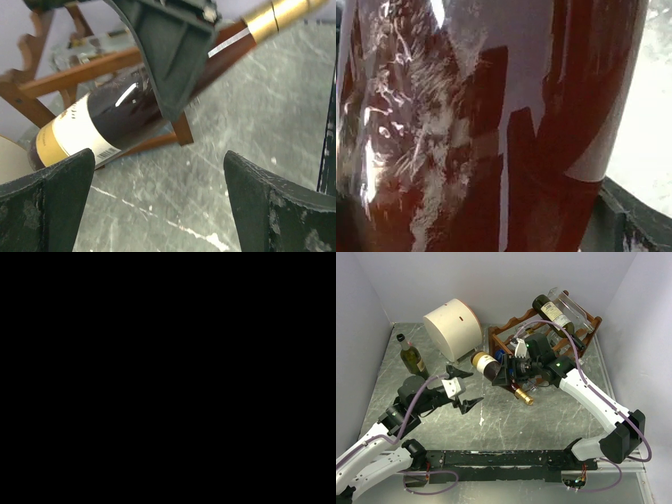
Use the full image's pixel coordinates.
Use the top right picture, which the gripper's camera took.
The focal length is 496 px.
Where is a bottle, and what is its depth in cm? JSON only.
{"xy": [491, 48], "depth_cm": 9.4}
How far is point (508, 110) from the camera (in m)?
0.096
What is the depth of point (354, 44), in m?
0.105
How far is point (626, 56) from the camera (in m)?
0.109
